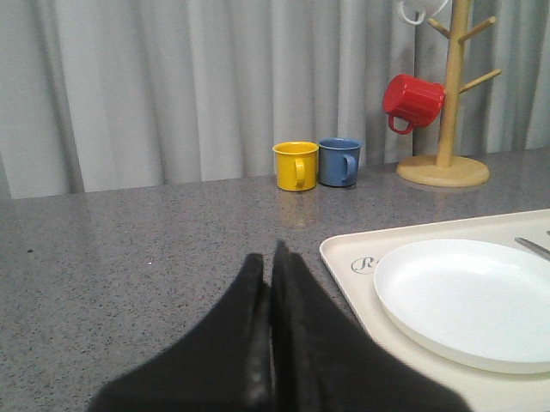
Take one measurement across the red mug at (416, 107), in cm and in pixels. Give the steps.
True span: about 9.2 cm
Opposite edges: (383, 98), (438, 114)
Span in pixels = sqrt((438 - 383)^2 + (114 - 98)^2) = 57 px
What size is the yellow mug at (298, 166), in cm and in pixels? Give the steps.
True span: about 6.6 cm
Opposite edges: (277, 166), (317, 166)
Span in pixels = 317 - 277 = 40 px
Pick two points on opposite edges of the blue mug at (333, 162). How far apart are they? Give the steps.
True span: about 6.6 cm
Opposite edges: (319, 162), (357, 162)
Span in pixels = 357 - 319 = 38 px
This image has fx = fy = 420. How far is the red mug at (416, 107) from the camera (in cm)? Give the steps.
Distance from the camera = focal length * true span / span in pixels = 420 * 9.2 / 57 = 67.8 cm
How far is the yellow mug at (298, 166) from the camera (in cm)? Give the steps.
Distance from the camera = focal length * true span / span in pixels = 420 * 6.6 / 40 = 69.3 cm
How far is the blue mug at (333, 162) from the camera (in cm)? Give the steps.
Distance from the camera = focal length * true span / span in pixels = 420 * 6.6 / 38 = 72.9 cm
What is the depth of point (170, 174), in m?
0.764
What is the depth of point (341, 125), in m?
0.778
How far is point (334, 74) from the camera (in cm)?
76.0
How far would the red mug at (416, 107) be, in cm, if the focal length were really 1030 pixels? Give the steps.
Distance from the camera = focal length * true span / span in pixels = 1030 * 9.2 / 57 = 166.2 cm
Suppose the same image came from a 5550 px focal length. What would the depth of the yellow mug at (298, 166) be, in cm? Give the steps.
Distance from the camera = focal length * true span / span in pixels = 5550 * 6.6 / 40 = 915.8 cm
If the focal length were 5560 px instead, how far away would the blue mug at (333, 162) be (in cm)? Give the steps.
Distance from the camera = focal length * true span / span in pixels = 5560 * 6.6 / 38 = 965.7 cm
